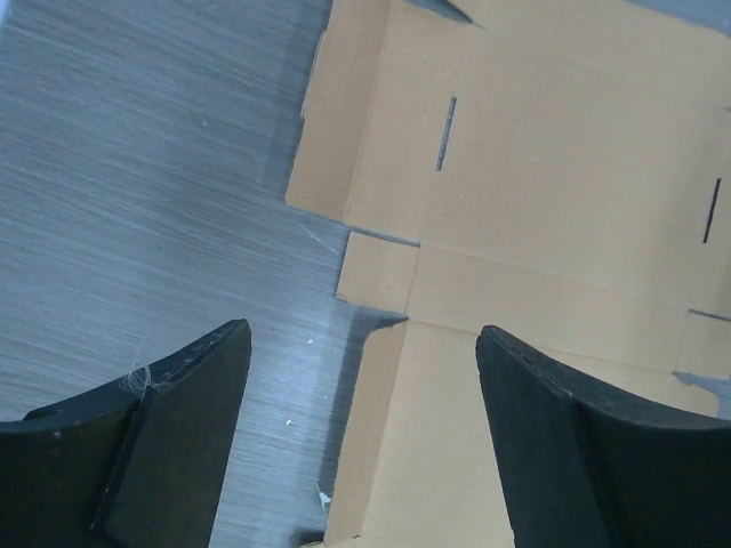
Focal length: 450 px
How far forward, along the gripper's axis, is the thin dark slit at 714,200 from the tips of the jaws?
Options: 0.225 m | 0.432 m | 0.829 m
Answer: 0.225 m
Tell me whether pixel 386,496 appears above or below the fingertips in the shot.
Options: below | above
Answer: below
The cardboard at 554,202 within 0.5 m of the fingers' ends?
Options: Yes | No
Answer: Yes
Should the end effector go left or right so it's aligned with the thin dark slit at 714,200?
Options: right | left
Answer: right
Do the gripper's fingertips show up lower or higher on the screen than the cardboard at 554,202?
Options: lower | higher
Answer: lower
